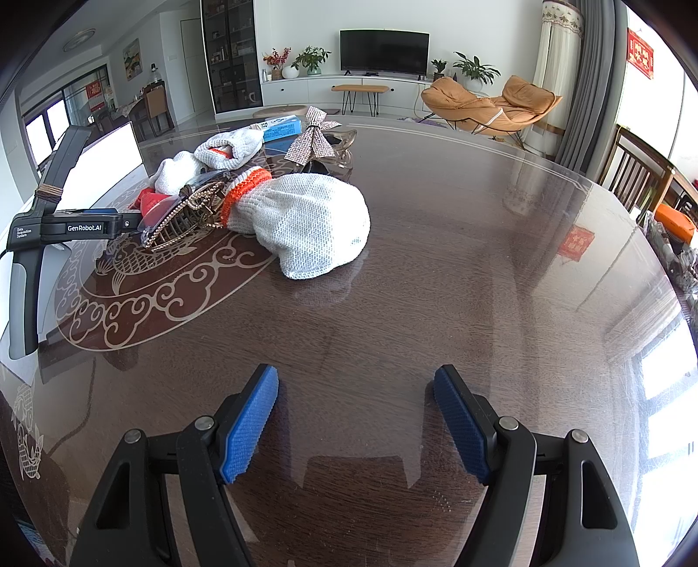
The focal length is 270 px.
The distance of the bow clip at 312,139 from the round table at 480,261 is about 0.189 m.
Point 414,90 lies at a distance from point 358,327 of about 2.837 m.
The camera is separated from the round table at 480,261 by 0.187 m.
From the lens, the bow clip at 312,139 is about 0.222 m away.
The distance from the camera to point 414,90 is 1.973 m.
